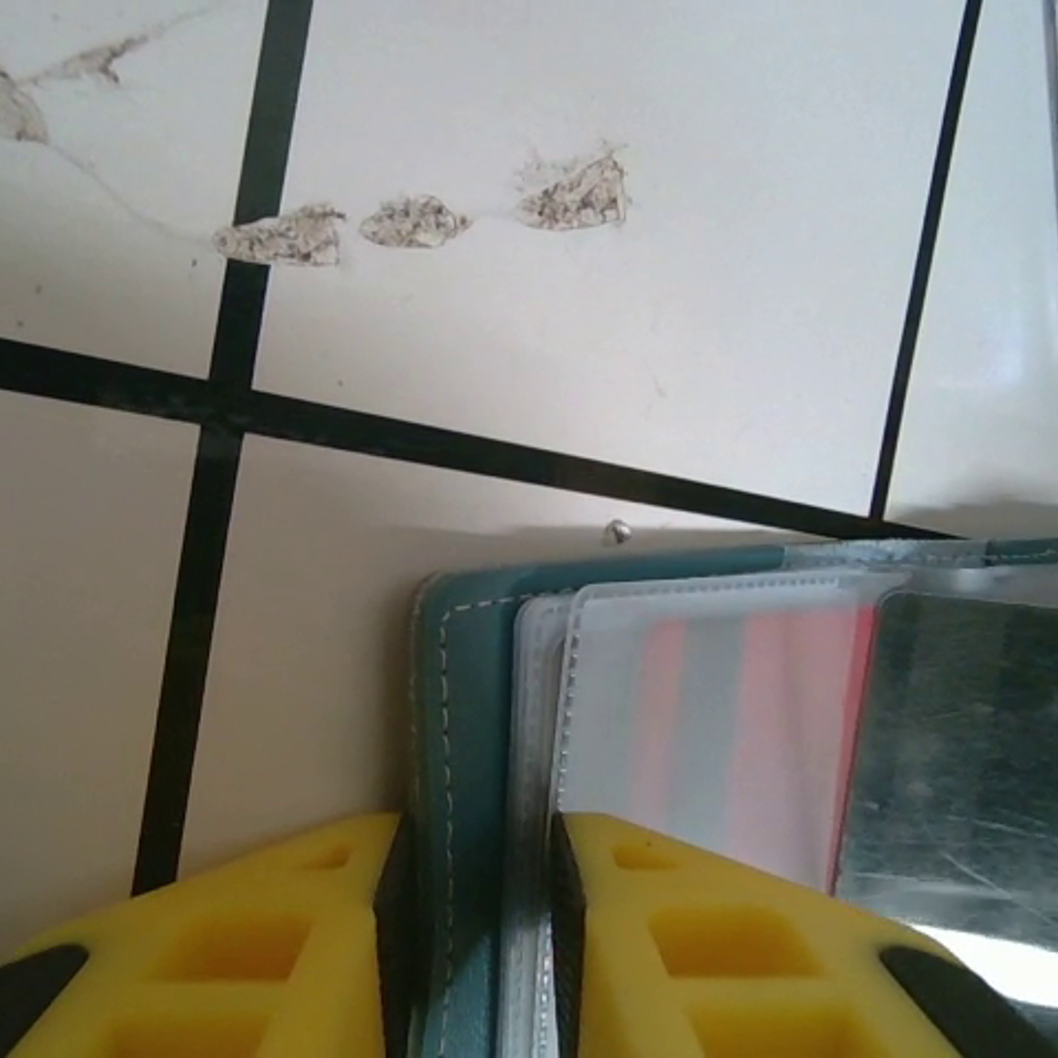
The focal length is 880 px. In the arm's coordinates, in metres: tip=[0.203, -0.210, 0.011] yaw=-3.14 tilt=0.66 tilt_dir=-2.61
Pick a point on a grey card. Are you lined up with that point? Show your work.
Grey card: at (1028, 748)
Going straight down, the gripper lands at: (482, 851)
Gap right in the picture ≈ 0.081 m
Gap up in the picture ≈ -0.001 m
Picture right, in the arm's axes = (cos(yaw), sin(yaw)) = (cos(-3.14), sin(-3.14)) = (-1.000, -0.002)
Picture up, in the arm's axes = (-sin(yaw), cos(yaw)) = (0.002, -1.000)
Move = gap right × picture right + gap up × picture up = 0.081 × (-1.000, -0.002) + (-0.001) × (0.002, -1.000) = (-0.081, 0.001) m
Target = tip + move = (0.203, -0.210) + (-0.081, 0.001) = (0.122, -0.209) m
Distance to move = √((-0.081)² + 0.001²) = 0.081 m
Lined up (within 0.02 m)? 0.081 ≥ 0.02, so no
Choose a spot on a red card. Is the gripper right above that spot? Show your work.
Red card: at (761, 706)
Going straight down, the gripper lands at: (482, 851)
Gap right in the picture ≈ 0.040 m
Gap up in the picture ≈ 0.009 m
Picture right, in the arm's axes = (cos(yaw), sin(yaw)) = (cos(-3.14), sin(-3.14)) = (-1.000, -0.002)
Picture up, in the arm's axes = (-sin(yaw), cos(yaw)) = (0.002, -1.000)
Move = gap right × picture right + gap up × picture up = 0.040 × (-1.000, -0.002) + 0.009 × (0.002, -1.000) = (-0.040, -0.009) m
Target = tip + move = (0.203, -0.210) + (-0.040, -0.009) = (0.163, -0.219) m
Distance to move = √((-0.040)² + (-0.009)²) = 0.041 m
Lined up (within 0.02 m)? 0.041 ≥ 0.02, so no
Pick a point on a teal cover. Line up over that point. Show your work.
Teal cover: at (470, 662)
Going straight down, the gripper lands at: (482, 851)
Gap right in the picture ≈ -0.004 m
Gap up in the picture ≈ 0.022 m
Picture right, in the arm's axes = (cos(yaw), sin(yaw)) = (cos(-3.14), sin(-3.14)) = (-1.000, -0.002)
Picture up, in the arm's axes = (-sin(yaw), cos(yaw)) = (0.002, -1.000)
Move = gap right × picture right + gap up × picture up = -0.004 × (-1.000, -0.002) + 0.022 × (0.002, -1.000) = (0.004, -0.022) m
Target = tip + move = (0.203, -0.210) + (0.004, -0.022) = (0.207, -0.232) m
Distance to move = √(0.004² + (-0.022)²) = 0.022 m
Already lined up (within 0.02 m)? 0.022 ≥ 0.02, so no
